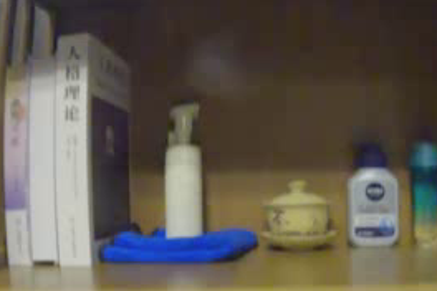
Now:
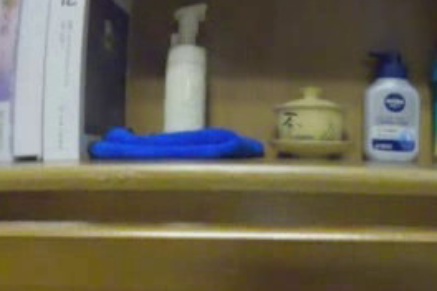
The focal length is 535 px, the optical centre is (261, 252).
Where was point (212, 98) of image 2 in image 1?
[208, 194]
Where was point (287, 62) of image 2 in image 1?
[276, 152]
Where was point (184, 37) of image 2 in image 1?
[180, 136]
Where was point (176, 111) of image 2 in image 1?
[176, 210]
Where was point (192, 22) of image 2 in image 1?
[187, 121]
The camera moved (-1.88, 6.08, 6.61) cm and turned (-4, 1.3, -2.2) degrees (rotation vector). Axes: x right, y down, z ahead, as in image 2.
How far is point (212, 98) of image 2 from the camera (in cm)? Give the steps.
In image 1: (208, 194)
Lens distortion: too large to triangulate
Depth by eye ≈ 58.3 cm
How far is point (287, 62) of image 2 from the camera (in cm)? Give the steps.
In image 1: (276, 152)
Lens distortion: too large to triangulate
Depth by eye ≈ 57.1 cm
